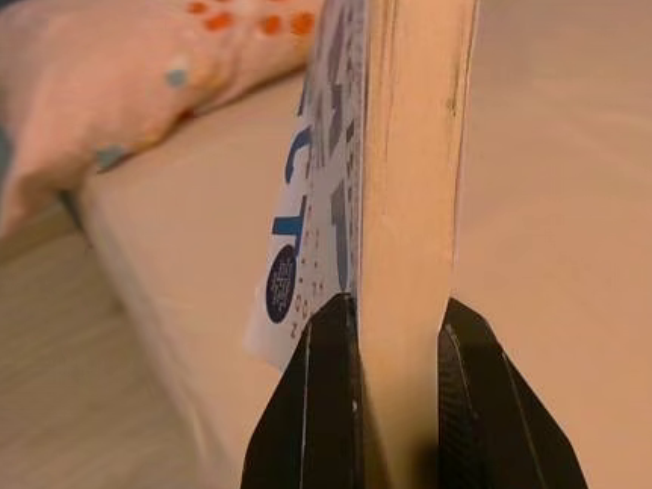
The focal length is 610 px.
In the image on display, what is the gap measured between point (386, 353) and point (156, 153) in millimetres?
715

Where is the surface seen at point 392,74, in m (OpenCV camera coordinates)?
(0.009, -0.022, 0.080)

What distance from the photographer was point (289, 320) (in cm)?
18.1

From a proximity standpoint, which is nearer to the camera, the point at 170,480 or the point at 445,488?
the point at 445,488

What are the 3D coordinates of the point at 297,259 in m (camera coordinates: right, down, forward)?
(-0.008, 0.004, 0.172)

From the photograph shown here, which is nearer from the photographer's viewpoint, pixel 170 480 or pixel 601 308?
pixel 601 308

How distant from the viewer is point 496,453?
69 millimetres

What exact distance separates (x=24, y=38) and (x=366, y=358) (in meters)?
0.856

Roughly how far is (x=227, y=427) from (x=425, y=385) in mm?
403

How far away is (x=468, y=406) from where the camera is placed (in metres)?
0.073

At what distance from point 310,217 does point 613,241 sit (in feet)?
1.464

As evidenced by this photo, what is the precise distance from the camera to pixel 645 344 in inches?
17.62

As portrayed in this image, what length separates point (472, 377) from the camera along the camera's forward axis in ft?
0.245

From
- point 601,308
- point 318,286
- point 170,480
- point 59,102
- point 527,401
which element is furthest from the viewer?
point 170,480

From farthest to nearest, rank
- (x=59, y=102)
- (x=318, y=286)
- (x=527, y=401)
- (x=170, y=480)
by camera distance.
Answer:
1. (x=170, y=480)
2. (x=59, y=102)
3. (x=318, y=286)
4. (x=527, y=401)

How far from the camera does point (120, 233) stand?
654mm

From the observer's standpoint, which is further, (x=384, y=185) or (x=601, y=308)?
(x=601, y=308)

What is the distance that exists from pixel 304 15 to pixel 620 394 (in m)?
0.592

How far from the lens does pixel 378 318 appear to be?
8.2cm

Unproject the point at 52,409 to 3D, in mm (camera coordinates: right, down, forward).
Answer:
(-440, 265, 999)

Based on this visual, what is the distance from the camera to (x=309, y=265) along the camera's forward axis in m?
0.152

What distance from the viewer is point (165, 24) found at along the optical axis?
2.464 feet

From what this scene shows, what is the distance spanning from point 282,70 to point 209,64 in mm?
105
